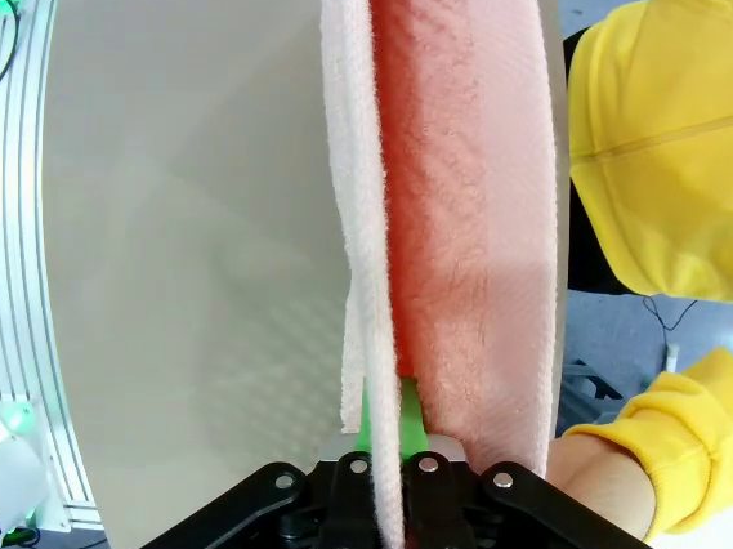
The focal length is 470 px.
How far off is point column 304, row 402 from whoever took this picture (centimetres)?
49.1 centimetres

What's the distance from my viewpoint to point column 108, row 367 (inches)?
17.7 inches

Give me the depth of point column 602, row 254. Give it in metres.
0.580 metres

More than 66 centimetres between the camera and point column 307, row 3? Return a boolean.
False

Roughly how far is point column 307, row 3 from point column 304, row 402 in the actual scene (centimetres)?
43.1 centimetres

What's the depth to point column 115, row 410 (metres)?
0.455 metres

